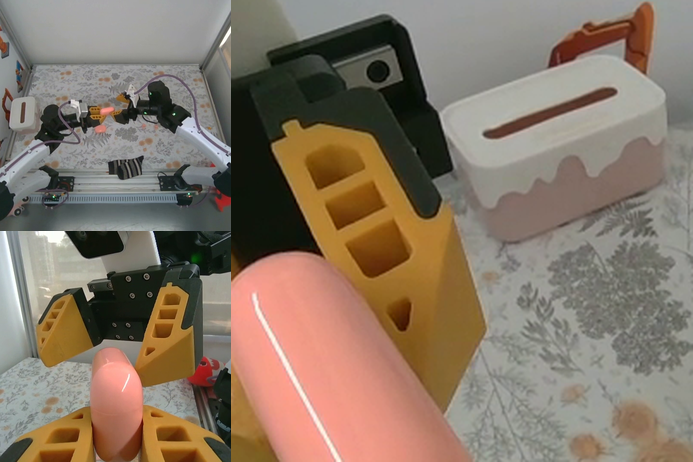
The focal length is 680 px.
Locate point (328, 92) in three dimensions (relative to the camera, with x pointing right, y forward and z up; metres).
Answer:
(-0.030, 0.165, 0.032)

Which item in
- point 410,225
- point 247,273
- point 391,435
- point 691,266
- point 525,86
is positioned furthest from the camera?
point 525,86

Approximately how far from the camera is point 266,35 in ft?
0.593

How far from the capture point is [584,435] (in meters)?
0.447

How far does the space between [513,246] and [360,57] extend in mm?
431

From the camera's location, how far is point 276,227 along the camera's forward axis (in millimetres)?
184

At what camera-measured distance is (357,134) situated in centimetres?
15.2

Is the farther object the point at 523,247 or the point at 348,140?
the point at 523,247

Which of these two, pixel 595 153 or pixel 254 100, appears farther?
pixel 595 153

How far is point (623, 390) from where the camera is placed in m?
0.468

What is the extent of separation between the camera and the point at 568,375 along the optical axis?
19.24 inches

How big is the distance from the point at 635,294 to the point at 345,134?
0.424 metres

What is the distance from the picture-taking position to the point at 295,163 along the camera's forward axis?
5.81 inches

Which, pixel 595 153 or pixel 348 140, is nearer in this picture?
pixel 348 140

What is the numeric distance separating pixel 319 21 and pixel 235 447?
1.959ft

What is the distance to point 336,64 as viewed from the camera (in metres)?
0.192

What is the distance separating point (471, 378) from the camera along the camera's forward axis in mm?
508

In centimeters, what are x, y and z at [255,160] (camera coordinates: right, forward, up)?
(-5.0, 17.5, 1.7)

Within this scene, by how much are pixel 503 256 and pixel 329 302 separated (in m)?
0.507

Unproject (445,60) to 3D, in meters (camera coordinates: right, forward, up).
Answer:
(-0.015, 0.705, 0.171)

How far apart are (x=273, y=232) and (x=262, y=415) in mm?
94

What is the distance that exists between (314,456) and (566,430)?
39.4 cm

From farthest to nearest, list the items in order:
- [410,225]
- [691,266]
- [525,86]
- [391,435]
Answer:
[525,86], [691,266], [410,225], [391,435]
